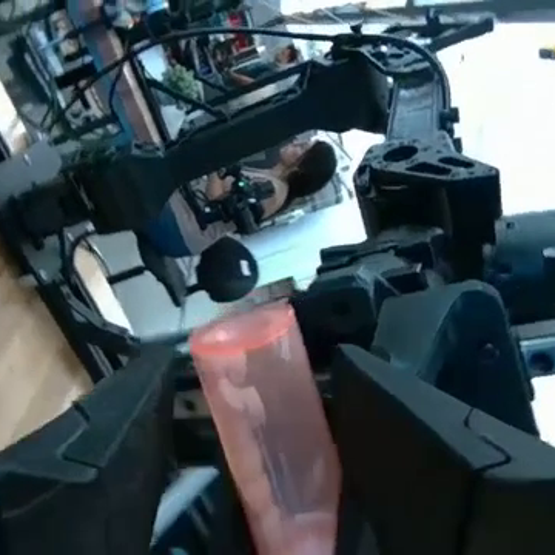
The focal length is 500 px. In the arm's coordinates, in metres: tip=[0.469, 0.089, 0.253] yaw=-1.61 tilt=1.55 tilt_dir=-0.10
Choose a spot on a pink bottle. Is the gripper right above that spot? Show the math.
Pink bottle: at (252, 424)
Spot straight below the gripper: left of the image
Gap right in the image ≈ 0.003 m
Gap up in the image ≈ -0.014 m
Image right, in the arm's axes = (cos(yaw), sin(yaw)) = (cos(-1.61), sin(-1.61)) = (-0.039, -0.999)
Image up, in the arm's axes = (-sin(yaw), cos(yaw)) = (0.999, -0.039)
Move = gap right * image right + gap up * image up = 0.003 * (-0.039, -0.999) + (-0.014) * (0.999, -0.039) = (-0.014, -0.002) m
New position = tip + move = (0.469, 0.089) + (-0.014, -0.002) = (0.455, 0.087) m
Length of the move = sqrt((-0.014)^2 + (-0.002)^2) = 0.014 m
Lined up (within 0.02 m)? 0.014 < 0.02, so yes
